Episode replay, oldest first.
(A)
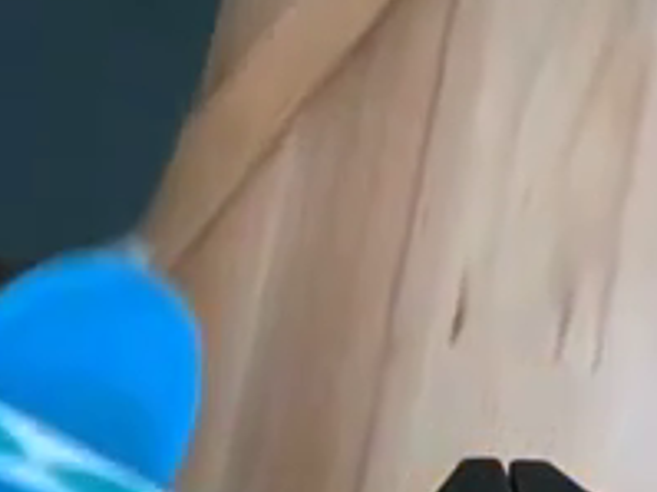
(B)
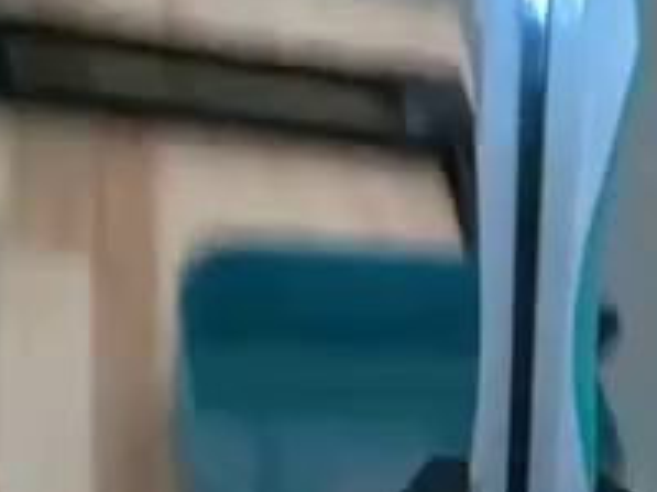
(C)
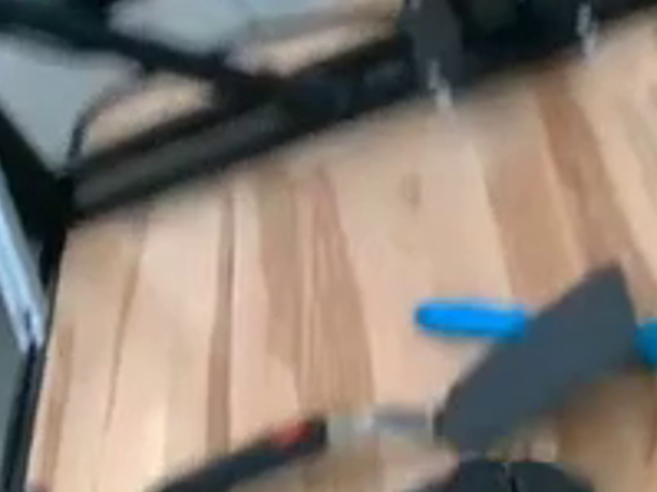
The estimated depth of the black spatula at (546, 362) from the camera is 52.1 centimetres.
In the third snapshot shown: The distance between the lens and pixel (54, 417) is 69.6 centimetres.
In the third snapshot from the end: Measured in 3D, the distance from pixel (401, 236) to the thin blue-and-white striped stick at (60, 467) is 10.5 centimetres.
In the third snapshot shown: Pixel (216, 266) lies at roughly 73.6 centimetres from the camera.
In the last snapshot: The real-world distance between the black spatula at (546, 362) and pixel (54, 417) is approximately 33.7 centimetres.
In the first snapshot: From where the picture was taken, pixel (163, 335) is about 23.7 centimetres away.
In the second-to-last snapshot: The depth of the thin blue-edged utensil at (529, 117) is 7.4 centimetres.
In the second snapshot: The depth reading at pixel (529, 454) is 7.8 centimetres.
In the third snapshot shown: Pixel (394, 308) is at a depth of 63.8 centimetres.
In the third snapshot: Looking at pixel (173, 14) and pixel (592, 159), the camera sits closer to pixel (592, 159).
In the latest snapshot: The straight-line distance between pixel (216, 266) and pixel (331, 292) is 10.3 centimetres.
